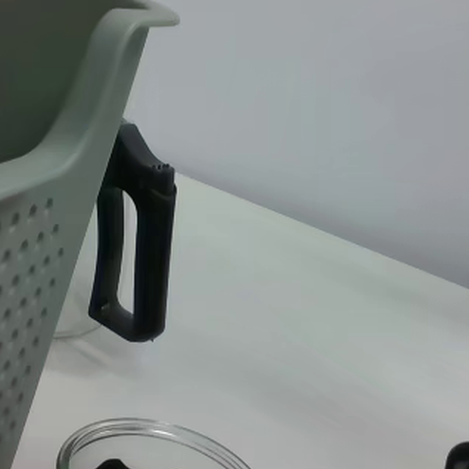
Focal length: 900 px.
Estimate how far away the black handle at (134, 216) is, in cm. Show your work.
True size: about 10.3 cm
Edge pixels: (125, 337), (141, 138)
Size in pixels = sqrt((141 - 125)^2 + (337 - 138)^2) = 200 px
Depth = focal length * true size / size in pixels = 900 * 10.3 / 200 = 46.4 cm
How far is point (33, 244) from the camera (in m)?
0.24
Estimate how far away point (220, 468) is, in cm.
35.0
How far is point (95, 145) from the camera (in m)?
0.24
